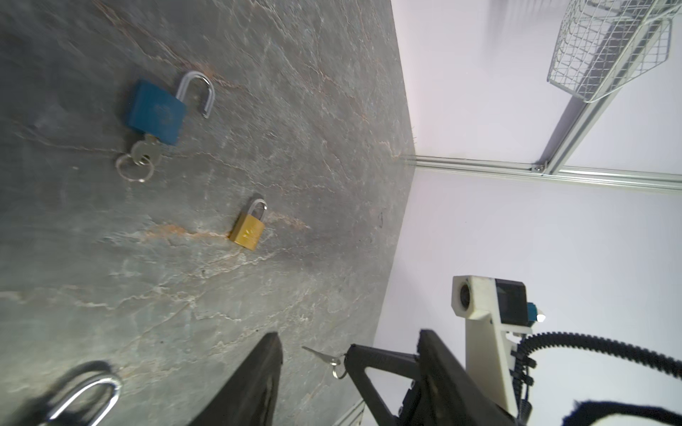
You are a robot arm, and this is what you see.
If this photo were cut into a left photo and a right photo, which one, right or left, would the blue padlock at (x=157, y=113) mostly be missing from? right
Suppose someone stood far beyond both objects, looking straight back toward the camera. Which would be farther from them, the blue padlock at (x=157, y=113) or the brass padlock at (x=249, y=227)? the blue padlock
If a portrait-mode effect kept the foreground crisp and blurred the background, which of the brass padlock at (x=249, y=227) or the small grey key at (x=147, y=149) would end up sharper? the small grey key
